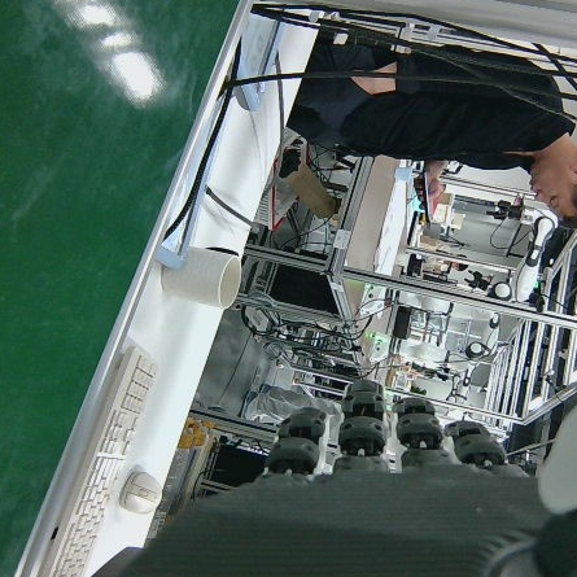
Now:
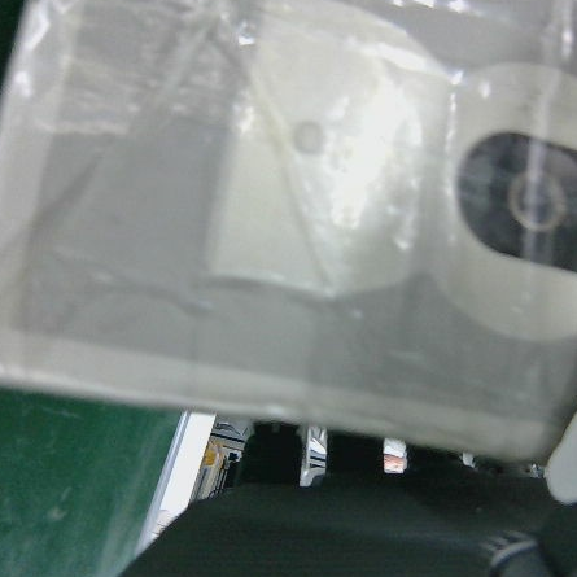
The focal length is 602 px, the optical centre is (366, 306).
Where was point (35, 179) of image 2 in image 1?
out of view
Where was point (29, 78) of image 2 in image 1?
out of view
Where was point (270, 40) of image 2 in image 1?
out of view
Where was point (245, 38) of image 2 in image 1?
out of view
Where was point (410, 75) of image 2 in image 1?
out of view
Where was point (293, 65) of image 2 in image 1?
out of view
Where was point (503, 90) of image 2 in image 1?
out of view
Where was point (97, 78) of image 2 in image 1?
out of view
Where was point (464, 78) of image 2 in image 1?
out of view
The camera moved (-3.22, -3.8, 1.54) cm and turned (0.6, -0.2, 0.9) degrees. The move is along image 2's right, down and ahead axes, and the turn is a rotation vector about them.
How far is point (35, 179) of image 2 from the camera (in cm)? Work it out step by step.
Same point in image 1: out of view, so can't triangulate
Depth by eye ≈ 13.2 cm
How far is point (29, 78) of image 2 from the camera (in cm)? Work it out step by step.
Same point in image 1: out of view, so can't triangulate
Depth by eye ≈ 13.1 cm
